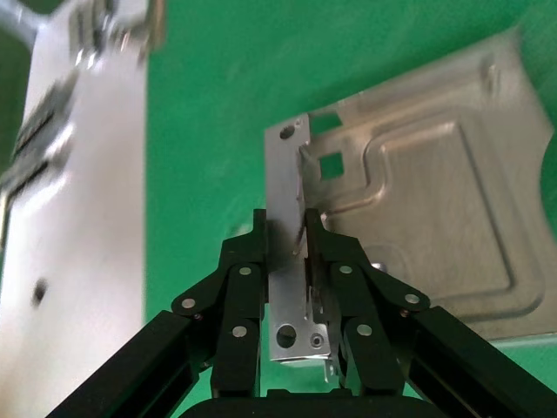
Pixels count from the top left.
Operator: Check whether the camera can see a bracket. Answer in JSON.
Robot: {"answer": true}
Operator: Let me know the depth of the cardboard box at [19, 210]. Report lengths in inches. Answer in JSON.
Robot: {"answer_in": null}
